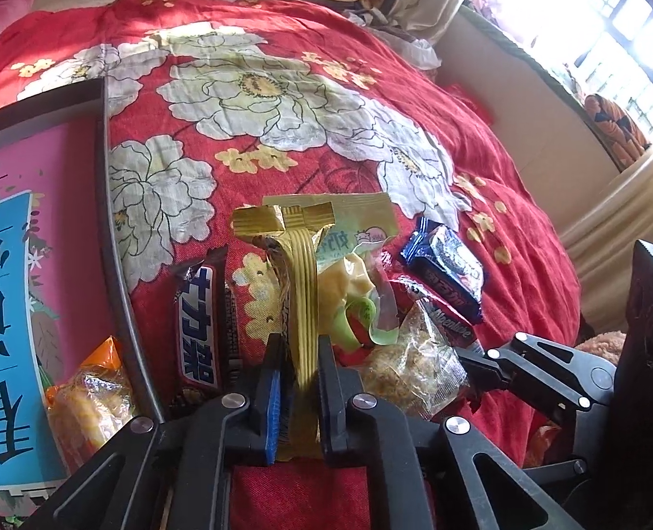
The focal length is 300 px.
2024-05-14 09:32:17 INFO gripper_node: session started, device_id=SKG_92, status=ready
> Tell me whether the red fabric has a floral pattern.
Yes, it does.
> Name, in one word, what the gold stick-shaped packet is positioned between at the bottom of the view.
Jaws
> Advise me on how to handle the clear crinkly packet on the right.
Grip it lightly to avoid crushing it.
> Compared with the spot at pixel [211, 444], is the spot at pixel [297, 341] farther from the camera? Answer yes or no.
yes
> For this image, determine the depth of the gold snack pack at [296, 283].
4.1 inches
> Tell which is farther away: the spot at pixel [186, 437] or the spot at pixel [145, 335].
the spot at pixel [145, 335]
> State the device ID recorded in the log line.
The device ID is SKG_92.
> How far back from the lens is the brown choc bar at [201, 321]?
4.6 inches
